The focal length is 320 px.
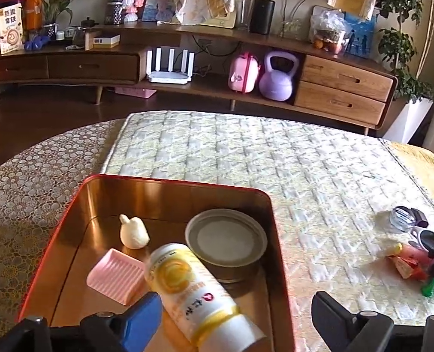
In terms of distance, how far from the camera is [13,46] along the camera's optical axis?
5.471 feet

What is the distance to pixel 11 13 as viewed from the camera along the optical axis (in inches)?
60.96

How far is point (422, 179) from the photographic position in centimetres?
52.3

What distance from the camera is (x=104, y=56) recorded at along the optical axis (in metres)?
1.599

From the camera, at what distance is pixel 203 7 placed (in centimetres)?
163.7

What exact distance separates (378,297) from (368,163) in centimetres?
30.3

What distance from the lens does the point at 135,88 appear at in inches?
73.58

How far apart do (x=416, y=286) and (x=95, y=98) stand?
72.60 inches

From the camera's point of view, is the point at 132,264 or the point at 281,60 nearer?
the point at 132,264

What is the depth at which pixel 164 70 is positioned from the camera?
1.785 m

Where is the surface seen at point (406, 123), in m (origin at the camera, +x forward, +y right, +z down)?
(1.597, 1.070, -0.335)

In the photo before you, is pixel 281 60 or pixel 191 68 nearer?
pixel 281 60

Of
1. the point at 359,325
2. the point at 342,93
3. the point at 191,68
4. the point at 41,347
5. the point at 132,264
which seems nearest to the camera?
the point at 41,347

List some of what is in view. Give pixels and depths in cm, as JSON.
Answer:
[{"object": "yellow-and-white bottle", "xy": [197, 300], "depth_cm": 21.0}]

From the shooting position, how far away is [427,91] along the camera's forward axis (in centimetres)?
148.0

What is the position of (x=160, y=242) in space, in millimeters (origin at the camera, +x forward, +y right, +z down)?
(309, -57, 65)

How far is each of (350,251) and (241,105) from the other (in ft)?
5.239

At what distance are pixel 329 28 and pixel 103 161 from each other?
1.504m
